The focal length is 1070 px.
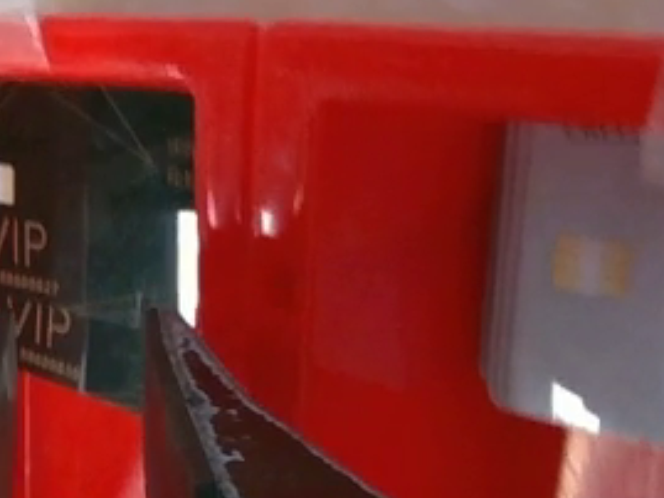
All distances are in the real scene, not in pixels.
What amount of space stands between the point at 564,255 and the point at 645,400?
25mm

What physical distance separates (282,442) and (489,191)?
0.340 feet

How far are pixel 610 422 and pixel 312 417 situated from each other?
0.058m

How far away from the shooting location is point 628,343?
0.592 ft

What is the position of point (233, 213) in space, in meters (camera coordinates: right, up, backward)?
(-0.014, 0.005, -0.146)

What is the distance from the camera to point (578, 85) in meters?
0.122

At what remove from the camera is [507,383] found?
0.192 m

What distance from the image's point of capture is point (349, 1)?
21.8cm

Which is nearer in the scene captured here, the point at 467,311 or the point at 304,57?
the point at 304,57

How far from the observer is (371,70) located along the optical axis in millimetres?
132

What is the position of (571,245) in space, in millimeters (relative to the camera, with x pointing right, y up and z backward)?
(37, 1, -181)

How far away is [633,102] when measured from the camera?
12.0 centimetres

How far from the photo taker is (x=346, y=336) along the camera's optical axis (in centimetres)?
15.5

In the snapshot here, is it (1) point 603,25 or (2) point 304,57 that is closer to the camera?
(2) point 304,57

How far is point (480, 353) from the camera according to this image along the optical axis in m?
0.199

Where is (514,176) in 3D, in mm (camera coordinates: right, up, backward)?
(29, 12, -184)

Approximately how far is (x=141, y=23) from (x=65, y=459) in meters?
0.157

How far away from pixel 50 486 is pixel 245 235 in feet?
0.521

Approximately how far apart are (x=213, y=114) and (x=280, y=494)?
0.234 ft

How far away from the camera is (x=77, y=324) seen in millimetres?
232
